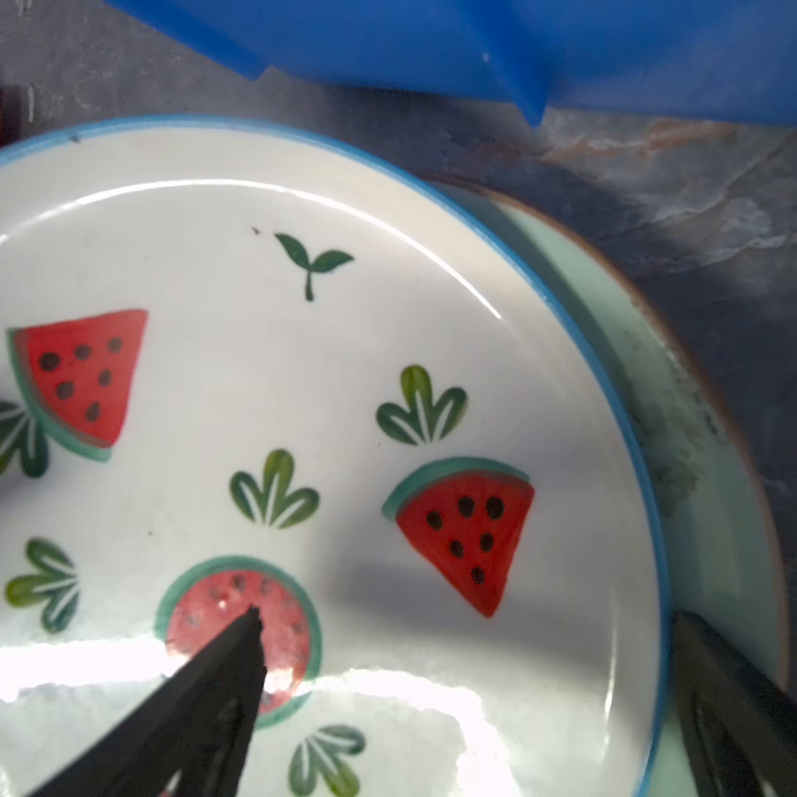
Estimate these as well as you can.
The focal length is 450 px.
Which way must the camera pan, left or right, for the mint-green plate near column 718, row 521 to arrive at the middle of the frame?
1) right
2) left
1) right
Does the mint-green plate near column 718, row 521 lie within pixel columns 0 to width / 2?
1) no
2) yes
1) no
